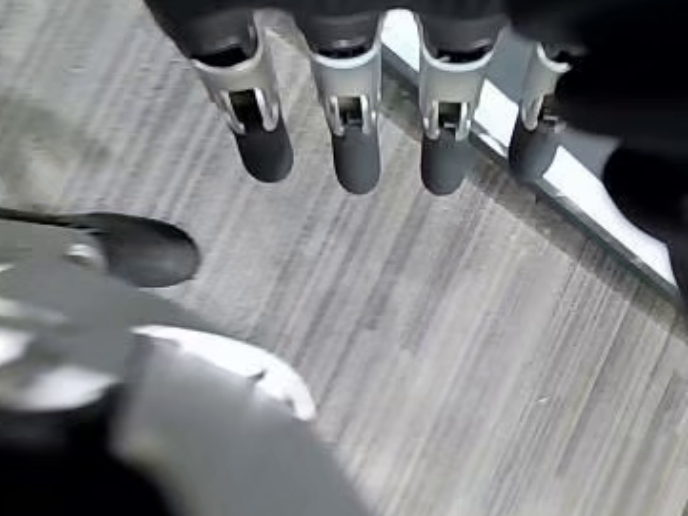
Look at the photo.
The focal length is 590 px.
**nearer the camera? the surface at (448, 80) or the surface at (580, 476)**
The surface at (448, 80).

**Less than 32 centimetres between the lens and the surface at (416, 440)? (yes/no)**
No.

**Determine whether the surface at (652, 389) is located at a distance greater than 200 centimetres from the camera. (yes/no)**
No.

